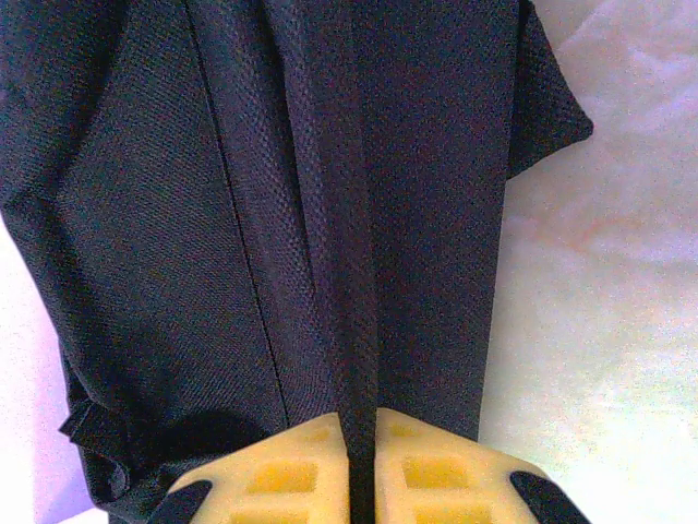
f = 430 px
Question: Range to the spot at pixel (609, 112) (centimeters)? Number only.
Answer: 10.8

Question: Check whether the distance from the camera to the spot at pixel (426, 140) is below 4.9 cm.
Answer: No

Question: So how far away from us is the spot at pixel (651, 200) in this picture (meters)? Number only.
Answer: 0.104

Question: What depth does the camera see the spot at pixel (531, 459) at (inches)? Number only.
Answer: 5.3

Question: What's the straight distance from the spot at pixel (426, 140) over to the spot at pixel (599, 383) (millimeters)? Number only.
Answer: 82

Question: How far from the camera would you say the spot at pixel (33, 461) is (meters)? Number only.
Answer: 0.591

